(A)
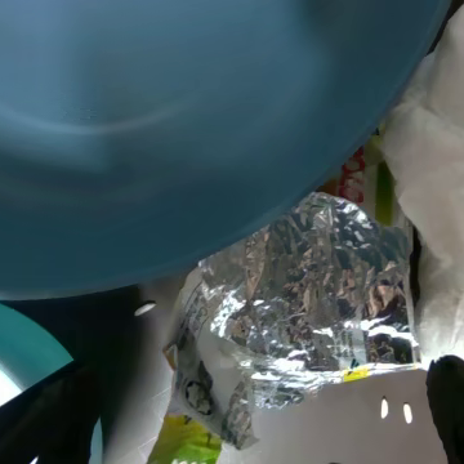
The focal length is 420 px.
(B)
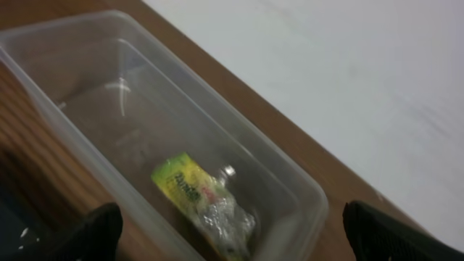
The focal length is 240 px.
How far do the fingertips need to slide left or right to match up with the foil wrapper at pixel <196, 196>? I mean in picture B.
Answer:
Left by 4.2cm.
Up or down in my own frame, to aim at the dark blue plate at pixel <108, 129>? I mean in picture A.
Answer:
Up.
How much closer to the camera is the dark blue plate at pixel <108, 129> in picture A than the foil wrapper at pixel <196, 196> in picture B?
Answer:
13.1cm.
